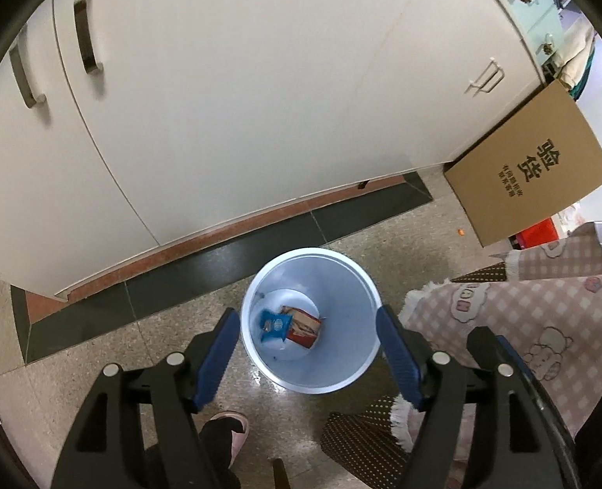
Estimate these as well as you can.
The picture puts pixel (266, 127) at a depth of 13.0 inches.
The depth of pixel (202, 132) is 10.9 inches.
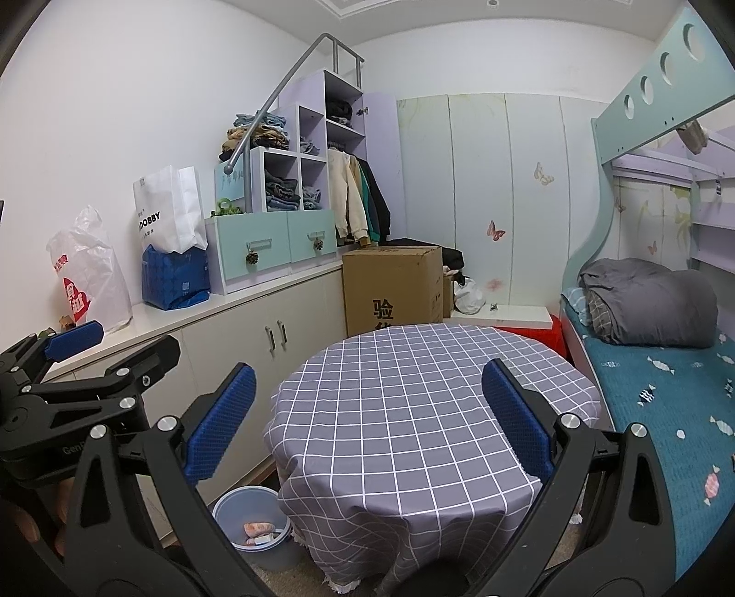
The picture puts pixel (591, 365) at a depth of 34.2 inches.
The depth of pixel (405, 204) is 75.8 inches.
